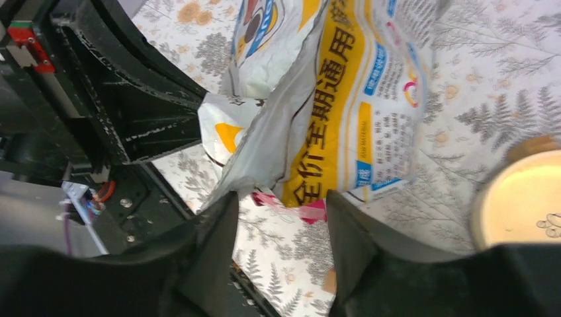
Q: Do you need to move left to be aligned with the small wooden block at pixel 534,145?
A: no
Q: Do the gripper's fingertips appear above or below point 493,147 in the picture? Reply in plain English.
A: In the picture, the gripper's fingertips are below point 493,147.
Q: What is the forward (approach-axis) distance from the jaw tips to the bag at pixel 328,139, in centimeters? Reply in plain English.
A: Depth-wise, along the approach, the bag at pixel 328,139 lies in front of the fingers by 3.0 cm.
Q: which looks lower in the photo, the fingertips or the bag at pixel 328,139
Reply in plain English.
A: In the photo, the fingertips appear lower than the bag at pixel 328,139.
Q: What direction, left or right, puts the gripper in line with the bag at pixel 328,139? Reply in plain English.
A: For alignment with the bag at pixel 328,139, the direction of travel is right.
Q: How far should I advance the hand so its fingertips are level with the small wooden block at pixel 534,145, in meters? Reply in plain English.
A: Along the tool axis, the small wooden block at pixel 534,145 sits beyond the tool tip by 0.087 m.
